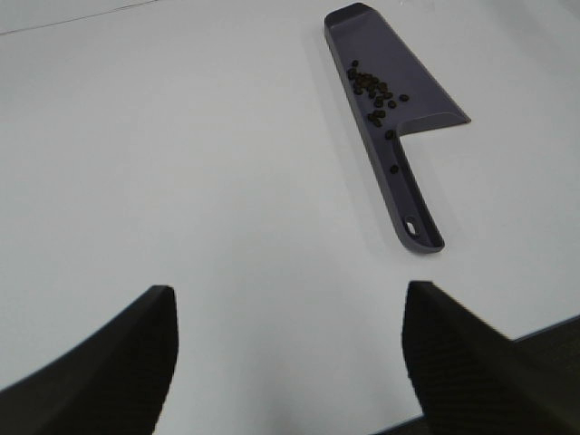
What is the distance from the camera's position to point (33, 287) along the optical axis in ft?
1.27

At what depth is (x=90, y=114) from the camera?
0.50m

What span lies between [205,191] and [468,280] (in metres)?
0.25

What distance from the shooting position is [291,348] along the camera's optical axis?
344 millimetres

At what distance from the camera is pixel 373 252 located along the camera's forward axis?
0.38 m

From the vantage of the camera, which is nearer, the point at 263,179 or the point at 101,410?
the point at 101,410

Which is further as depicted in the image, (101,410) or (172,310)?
(172,310)

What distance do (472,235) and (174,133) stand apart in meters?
0.31

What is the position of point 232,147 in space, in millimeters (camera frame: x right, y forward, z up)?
(-58, 462, 52)

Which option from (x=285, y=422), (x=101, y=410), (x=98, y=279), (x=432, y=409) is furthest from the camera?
(x=98, y=279)

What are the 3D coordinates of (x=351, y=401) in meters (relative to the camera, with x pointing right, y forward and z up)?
(0.044, 0.316, -0.143)

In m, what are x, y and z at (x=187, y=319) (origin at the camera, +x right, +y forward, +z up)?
(-0.082, 0.363, -0.098)

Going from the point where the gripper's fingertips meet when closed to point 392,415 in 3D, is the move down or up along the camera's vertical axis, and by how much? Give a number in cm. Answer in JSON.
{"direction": "down", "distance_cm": 11.7}

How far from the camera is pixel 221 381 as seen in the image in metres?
0.34

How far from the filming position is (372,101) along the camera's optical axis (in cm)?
48.9

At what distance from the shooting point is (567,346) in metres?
0.34

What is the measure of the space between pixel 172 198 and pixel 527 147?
0.35m

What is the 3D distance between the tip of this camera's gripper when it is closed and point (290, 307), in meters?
0.25

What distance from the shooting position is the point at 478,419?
0.08 m

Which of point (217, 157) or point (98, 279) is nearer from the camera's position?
point (98, 279)

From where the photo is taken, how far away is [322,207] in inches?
16.32

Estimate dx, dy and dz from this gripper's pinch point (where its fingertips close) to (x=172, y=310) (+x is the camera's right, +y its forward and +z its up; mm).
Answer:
(-30, -6, 3)

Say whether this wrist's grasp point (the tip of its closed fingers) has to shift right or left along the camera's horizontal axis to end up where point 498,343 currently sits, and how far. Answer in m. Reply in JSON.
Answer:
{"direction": "right", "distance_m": 0.041}

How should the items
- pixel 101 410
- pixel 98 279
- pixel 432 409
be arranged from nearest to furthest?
pixel 101 410, pixel 432 409, pixel 98 279

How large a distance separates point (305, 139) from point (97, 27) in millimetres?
334

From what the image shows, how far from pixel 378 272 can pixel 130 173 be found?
0.26 metres

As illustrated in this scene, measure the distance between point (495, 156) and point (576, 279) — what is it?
0.13 metres
